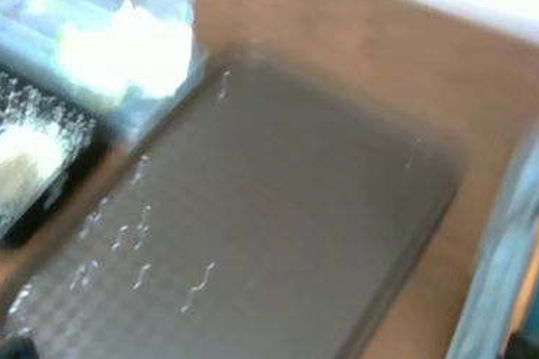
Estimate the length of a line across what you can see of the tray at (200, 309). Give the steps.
True size ≈ 28.5 cm
Edges: (108, 194), (361, 348)
Size in pixels = √((361 − 108)² + (348 − 194)²) = 296 px
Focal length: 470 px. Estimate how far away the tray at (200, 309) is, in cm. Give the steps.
Depth = focal length × true size / size in pixels = 470 × 28.5 / 296 = 45.3 cm
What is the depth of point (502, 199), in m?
0.425
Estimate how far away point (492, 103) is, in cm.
48.9
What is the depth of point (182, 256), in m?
0.439
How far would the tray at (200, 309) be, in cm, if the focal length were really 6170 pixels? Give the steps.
Depth = focal length × true size / size in pixels = 6170 × 28.5 / 296 = 594.1 cm
